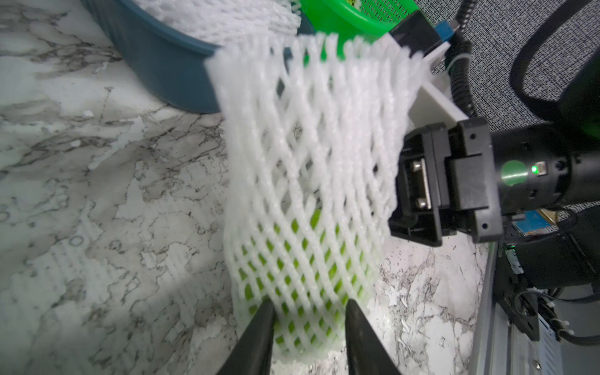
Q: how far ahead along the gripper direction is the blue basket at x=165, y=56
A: 8.5 cm.
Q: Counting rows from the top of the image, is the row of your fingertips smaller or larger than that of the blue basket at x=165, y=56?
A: Larger.
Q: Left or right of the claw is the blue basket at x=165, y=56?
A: Left.
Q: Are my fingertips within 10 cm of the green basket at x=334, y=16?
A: No.
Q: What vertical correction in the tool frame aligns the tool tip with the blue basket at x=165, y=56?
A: 9.9 cm up.
